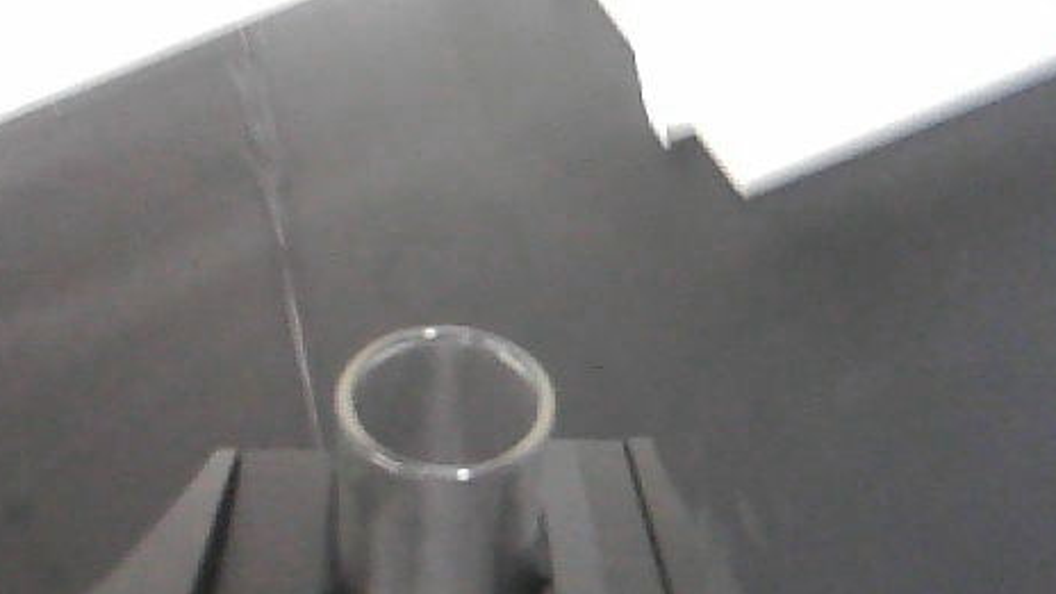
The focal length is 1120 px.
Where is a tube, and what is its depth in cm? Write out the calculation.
Pixel: (444, 410)
Edge pixels: (337, 579), (533, 579)
Size in the image = 533 - 337 = 196 px
Physical size ~ 1.7 cm
Distance from the camera = focal length * physical size / size in the image = 1120 * 1.7 / 196 = 9.7 cm
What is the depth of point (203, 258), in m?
0.470
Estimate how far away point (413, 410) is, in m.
0.101
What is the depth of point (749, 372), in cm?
33.9
